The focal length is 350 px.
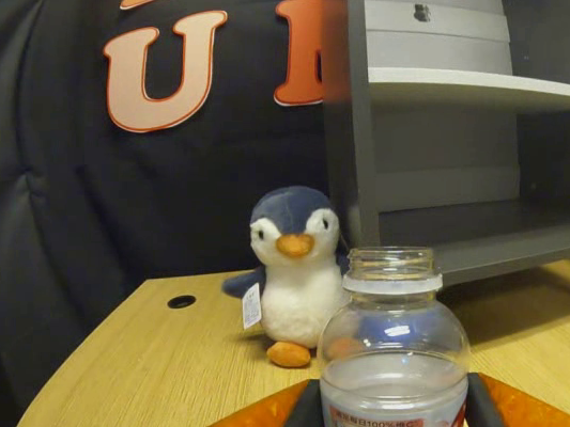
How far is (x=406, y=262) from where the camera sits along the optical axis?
0.368 feet

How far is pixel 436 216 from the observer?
46.7 centimetres

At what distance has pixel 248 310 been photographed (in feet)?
1.31

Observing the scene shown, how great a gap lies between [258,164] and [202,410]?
1.730 ft

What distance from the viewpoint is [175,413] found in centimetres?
31.2

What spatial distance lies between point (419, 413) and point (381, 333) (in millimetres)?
36

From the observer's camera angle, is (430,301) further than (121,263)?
No

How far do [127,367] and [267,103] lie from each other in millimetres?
590

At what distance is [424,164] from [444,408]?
1.592 feet

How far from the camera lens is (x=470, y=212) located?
0.46 metres

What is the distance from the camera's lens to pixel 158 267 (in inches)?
31.16

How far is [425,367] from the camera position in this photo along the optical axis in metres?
0.10

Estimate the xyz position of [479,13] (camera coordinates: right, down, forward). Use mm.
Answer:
(323, -451, 474)

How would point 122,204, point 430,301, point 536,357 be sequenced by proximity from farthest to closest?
point 122,204 > point 536,357 > point 430,301

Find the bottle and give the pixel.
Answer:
(395, 400)

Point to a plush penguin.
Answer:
(291, 272)

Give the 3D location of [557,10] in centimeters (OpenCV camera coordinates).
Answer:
(38.4, -39.3, 32.3)

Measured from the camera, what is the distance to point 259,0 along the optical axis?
2.112ft

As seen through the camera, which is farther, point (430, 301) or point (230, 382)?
point (230, 382)
